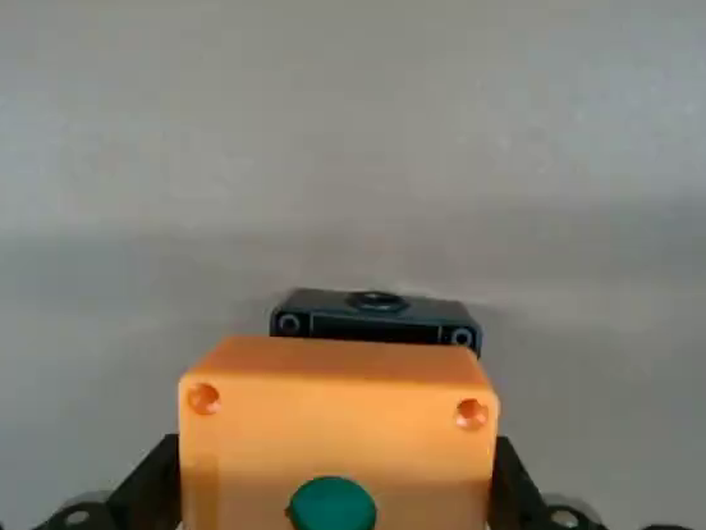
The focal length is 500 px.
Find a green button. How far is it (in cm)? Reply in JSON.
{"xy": [331, 507], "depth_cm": 11.7}
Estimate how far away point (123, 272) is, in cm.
19.3
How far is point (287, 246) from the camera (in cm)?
18.9
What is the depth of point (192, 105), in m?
0.181
